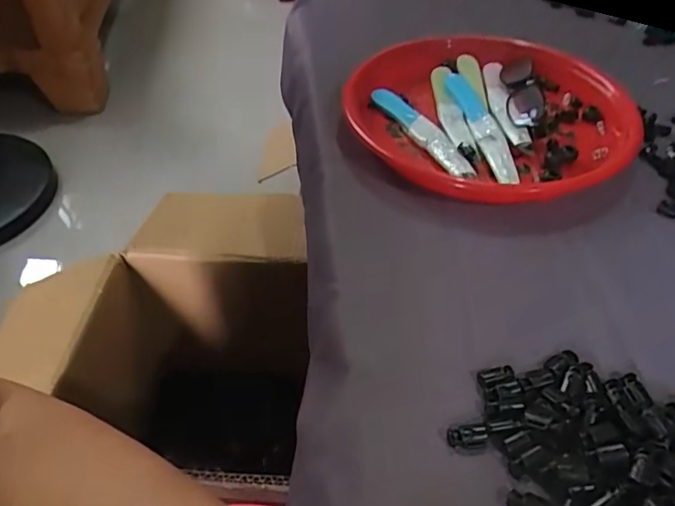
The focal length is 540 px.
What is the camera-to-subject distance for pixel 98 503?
239mm

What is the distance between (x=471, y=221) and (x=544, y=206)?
0.191 ft

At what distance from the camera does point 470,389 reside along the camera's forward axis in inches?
12.31

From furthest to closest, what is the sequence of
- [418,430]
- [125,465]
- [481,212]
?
[481,212] > [418,430] > [125,465]

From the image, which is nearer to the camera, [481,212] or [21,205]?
[481,212]

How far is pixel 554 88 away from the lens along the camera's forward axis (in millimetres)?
541

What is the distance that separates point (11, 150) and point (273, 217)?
2.365 feet

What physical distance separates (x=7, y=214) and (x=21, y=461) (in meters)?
1.10

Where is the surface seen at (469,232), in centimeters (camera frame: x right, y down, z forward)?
(10.4, -1.6, 42.4)

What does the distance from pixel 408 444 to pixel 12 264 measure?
121.4 cm

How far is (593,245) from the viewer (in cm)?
43.9

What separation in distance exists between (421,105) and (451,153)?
105 mm

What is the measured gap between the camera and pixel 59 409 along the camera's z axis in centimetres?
27.6

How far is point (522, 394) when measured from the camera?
30.4cm

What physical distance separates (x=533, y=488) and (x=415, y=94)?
391 mm

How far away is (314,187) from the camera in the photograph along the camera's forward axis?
1.646 feet

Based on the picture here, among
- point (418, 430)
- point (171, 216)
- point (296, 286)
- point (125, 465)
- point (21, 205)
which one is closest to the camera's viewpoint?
point (125, 465)

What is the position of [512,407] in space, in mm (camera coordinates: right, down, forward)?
(98, 86, 300)

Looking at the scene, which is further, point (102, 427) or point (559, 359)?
point (559, 359)

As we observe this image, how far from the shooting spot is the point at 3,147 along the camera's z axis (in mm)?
1171

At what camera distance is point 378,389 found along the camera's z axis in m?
0.31

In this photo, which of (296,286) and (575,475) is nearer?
(575,475)

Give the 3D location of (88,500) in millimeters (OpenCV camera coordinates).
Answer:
(-111, 110, 239)
